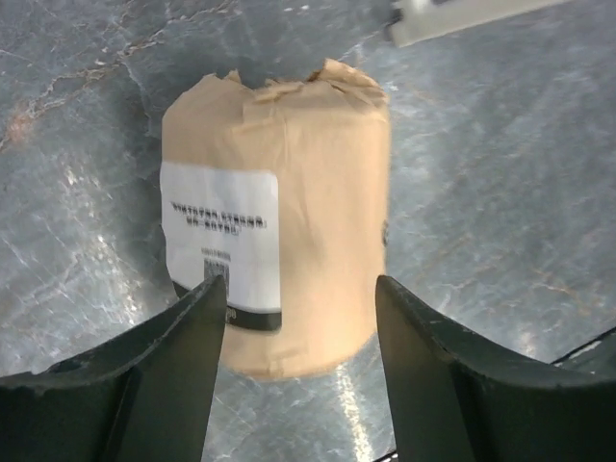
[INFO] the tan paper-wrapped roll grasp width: 9.8 cm
